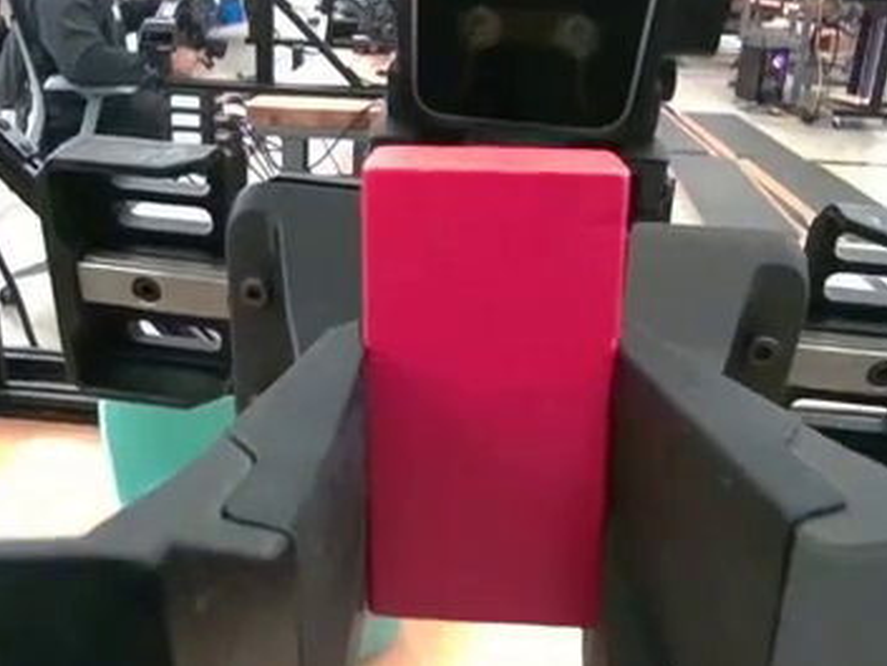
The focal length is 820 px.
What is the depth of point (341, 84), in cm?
192.0
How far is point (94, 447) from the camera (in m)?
0.56
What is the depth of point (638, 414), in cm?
8.8
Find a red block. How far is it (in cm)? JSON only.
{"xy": [495, 223], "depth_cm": 8.9}
